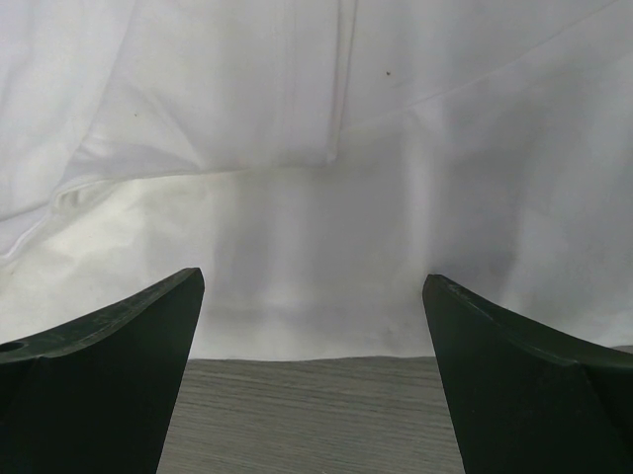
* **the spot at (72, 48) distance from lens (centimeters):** 16.8
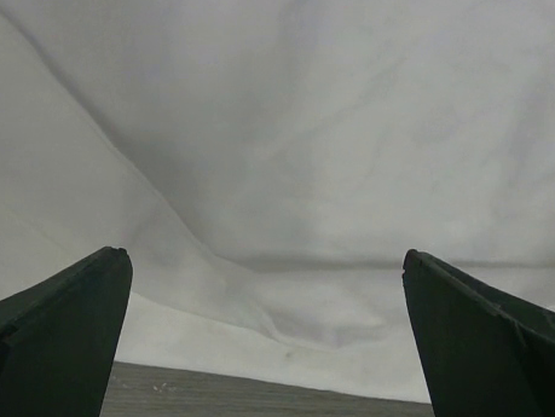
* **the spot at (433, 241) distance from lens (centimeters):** 25.6
